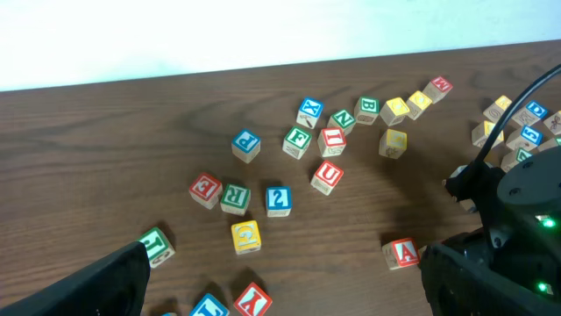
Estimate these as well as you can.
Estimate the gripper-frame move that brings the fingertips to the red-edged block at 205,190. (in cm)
9.5 cm left; 11.7 cm down; 22.6 cm forward.
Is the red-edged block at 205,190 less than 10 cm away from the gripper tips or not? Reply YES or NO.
NO.
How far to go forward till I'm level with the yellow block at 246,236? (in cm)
18.5 cm.
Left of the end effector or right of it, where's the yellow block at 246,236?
Left.
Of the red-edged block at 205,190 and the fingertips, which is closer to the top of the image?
The red-edged block at 205,190.
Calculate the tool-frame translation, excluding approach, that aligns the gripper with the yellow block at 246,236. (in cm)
4.1 cm left; 15.4 cm down.
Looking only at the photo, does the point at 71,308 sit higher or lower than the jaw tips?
Lower.
